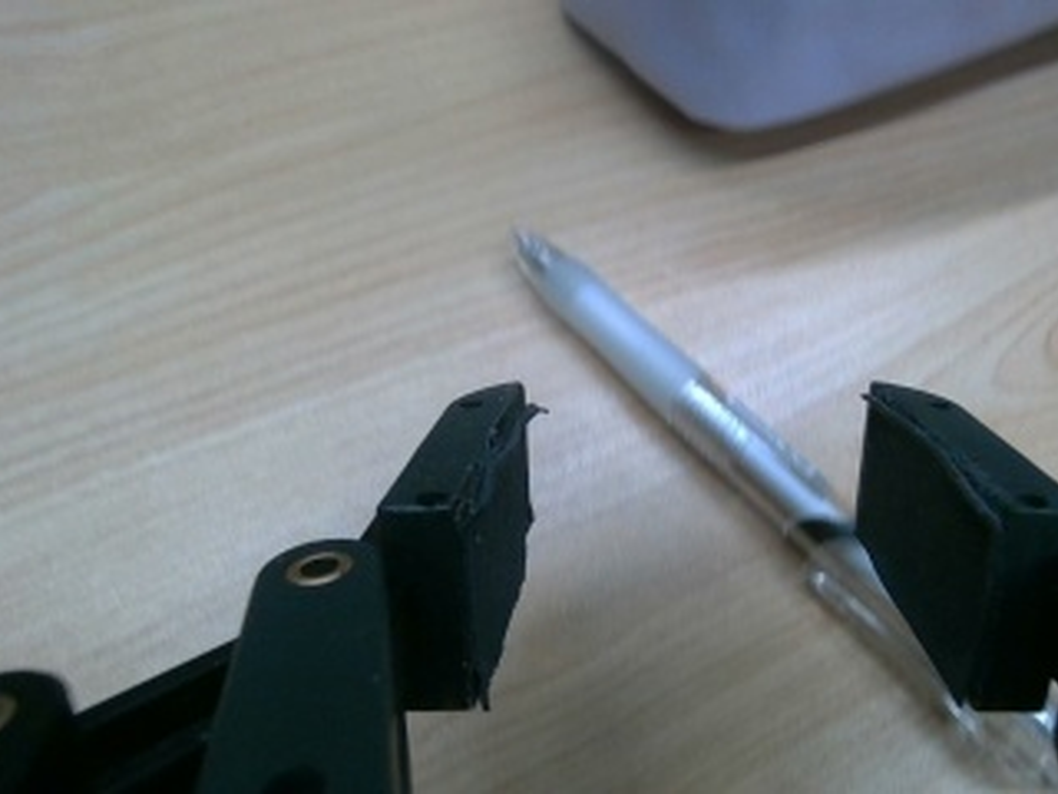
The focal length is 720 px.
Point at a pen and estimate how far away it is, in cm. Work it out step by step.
Location: (725, 431)
Edge pixels: (770, 522), (819, 477)
Span in pixels = √((819 − 770)² + (522 − 477)²) = 67 px
Actual span ≈ 1.2 cm
Distance from the camera = focal length × actual span ÷ span in pixels = 720 × 1.2 ÷ 67 = 12.9 cm
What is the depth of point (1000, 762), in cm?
11.0
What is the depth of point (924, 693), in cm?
11.8
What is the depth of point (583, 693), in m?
0.115
